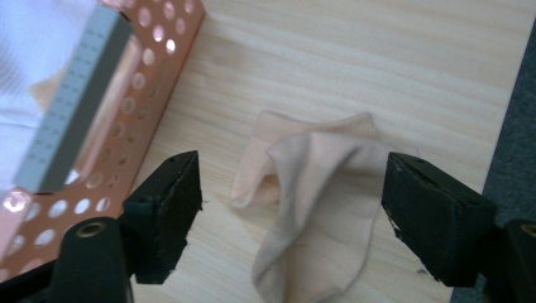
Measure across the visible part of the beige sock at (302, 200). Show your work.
Real size ≈ 9.0 cm
Edges: (236, 170), (371, 233)
Apparent size = sqrt((371 - 236)^2 + (233 - 170)^2) = 149 px
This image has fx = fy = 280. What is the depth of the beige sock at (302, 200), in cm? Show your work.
Distance = focal length * real size / apparent size = 280 * 9.0 / 149 = 16.9 cm
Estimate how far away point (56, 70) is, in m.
0.182
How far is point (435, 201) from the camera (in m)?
0.070
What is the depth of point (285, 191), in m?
0.156
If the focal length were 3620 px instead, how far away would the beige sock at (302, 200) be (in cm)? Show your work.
Distance = focal length * real size / apparent size = 3620 * 9.0 / 149 = 218.7 cm
